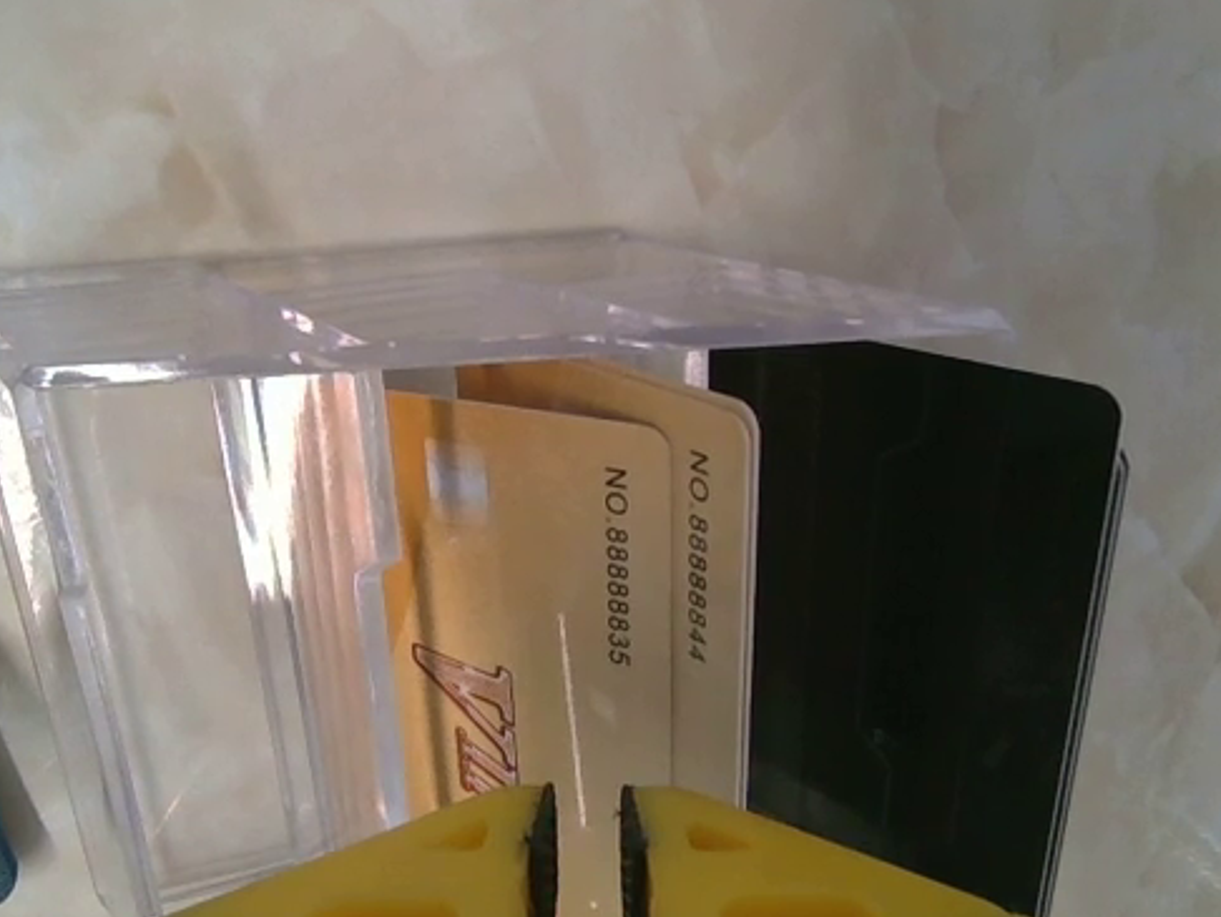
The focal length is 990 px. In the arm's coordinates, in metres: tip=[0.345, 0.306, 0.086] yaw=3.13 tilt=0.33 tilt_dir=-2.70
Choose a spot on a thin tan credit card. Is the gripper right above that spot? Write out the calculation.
Thin tan credit card: at (526, 589)
Where the gripper would land: (525, 693)
Error right in the image: about 0.001 m
Error up in the image: about 0.013 m
Image right, in the arm's axes = (cos(yaw), sin(yaw)) = (cos(3.13), sin(3.13)) = (-1.000, 0.012)
Image up, in the arm's axes = (-sin(yaw), cos(yaw)) = (-0.012, -1.000)
Move = error right * image right + error up * image up = 0.001 * (-1.000, 0.012) + 0.013 * (-0.012, -1.000) = (-0.001, -0.013) m
Goal = tip + move = (0.345, 0.306) + (-0.001, -0.013) = (0.344, 0.293) m
Length of the move = sqrt((-0.001)^2 + (-0.013)^2) = 0.013 m
Lined up (within 0.02 m)? 0.013 < 0.02, so yes
